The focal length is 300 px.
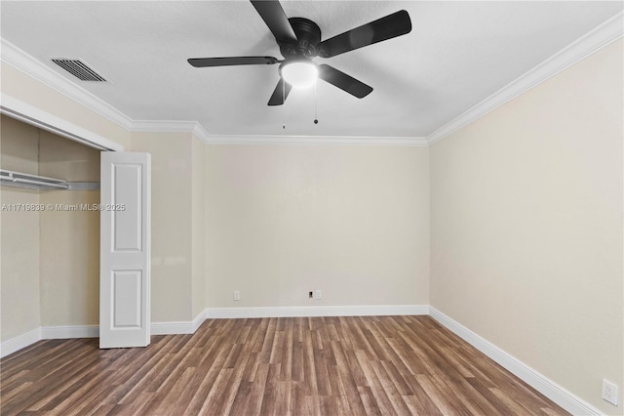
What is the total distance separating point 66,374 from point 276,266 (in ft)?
8.02

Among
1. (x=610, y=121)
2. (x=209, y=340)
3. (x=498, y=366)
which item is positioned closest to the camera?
(x=610, y=121)

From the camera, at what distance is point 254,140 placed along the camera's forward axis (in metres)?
4.29

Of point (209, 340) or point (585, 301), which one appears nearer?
point (585, 301)

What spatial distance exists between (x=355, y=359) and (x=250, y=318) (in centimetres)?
181

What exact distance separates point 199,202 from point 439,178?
3.32 meters

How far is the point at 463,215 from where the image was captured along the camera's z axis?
11.6ft

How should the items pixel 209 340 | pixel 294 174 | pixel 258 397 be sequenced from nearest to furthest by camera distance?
pixel 258 397 < pixel 209 340 < pixel 294 174

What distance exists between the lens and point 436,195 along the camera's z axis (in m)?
4.21

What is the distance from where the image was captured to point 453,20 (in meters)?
1.78

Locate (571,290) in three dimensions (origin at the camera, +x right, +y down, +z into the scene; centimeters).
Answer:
(189, 60, 215)

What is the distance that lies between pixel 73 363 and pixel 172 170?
7.35ft

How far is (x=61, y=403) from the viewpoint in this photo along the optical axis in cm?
230

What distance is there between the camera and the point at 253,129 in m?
3.98

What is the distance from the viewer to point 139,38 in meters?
1.96

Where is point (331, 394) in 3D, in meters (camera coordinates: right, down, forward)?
(0.16, 1.50, 2.39)

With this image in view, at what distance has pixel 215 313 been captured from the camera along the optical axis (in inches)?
166

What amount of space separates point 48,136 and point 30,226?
3.53ft

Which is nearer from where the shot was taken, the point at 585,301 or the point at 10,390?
the point at 585,301

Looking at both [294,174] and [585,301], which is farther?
[294,174]

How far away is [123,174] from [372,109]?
2.90m

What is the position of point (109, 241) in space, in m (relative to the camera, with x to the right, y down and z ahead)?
(-2.26, 0.38, 3.30)

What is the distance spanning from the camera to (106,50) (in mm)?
2094
